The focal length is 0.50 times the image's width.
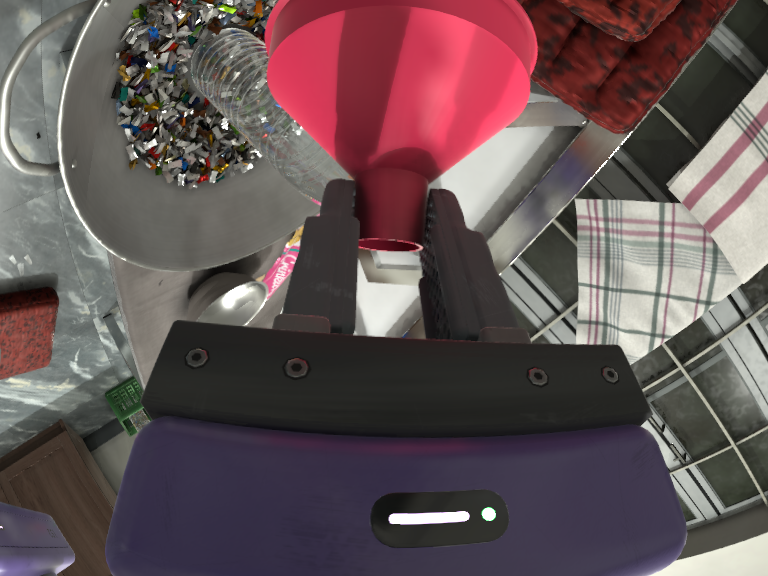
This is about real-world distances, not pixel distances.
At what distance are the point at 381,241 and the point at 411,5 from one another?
9.3 centimetres

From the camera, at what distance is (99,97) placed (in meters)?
0.250

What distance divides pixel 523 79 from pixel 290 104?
0.091 meters

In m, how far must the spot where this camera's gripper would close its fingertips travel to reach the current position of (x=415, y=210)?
0.018

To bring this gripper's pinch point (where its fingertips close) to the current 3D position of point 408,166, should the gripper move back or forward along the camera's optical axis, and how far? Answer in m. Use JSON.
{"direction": "back", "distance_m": 0.018}

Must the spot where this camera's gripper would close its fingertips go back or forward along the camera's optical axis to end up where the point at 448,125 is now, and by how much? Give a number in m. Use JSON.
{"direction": "back", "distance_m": 0.026}

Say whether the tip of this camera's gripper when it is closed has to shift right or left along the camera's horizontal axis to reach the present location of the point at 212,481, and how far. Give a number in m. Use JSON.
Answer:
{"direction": "left", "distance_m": 0.025}

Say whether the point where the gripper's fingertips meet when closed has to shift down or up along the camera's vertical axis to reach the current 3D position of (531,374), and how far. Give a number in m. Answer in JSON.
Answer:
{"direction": "down", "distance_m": 0.045}

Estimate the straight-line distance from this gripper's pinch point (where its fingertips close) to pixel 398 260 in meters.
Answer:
0.864

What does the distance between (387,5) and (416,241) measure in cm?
8.1

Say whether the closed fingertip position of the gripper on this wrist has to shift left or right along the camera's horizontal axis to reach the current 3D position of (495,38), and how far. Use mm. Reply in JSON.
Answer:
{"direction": "right", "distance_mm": 35}

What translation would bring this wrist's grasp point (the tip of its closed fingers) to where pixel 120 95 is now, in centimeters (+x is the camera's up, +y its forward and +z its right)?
(15.8, 12.9, -25.7)

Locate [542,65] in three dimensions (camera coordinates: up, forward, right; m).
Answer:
(0.326, 0.465, 0.232)

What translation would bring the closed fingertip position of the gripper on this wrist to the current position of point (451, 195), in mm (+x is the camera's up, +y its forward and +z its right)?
(5, -12, 24)

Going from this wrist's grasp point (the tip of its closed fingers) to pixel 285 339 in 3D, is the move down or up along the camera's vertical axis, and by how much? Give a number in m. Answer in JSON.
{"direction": "down", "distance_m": 0.038}

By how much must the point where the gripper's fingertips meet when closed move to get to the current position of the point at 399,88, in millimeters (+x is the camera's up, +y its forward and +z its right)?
(35, -38, 3)

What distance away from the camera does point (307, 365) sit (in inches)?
2.46

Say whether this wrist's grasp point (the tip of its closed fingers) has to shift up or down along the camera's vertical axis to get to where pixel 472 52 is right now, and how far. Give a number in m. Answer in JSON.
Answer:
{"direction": "up", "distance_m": 0.047}

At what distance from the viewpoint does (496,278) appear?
10.3 centimetres

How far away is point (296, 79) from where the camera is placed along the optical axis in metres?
0.123
